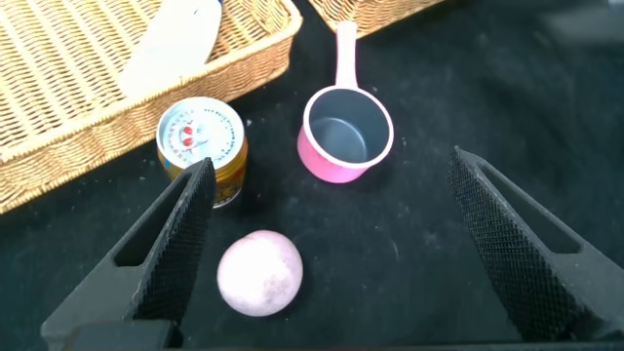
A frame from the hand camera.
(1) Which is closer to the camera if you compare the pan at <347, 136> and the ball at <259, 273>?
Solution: The ball
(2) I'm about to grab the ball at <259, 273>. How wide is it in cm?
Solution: 6.7 cm
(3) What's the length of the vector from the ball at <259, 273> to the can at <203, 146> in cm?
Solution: 10.3 cm
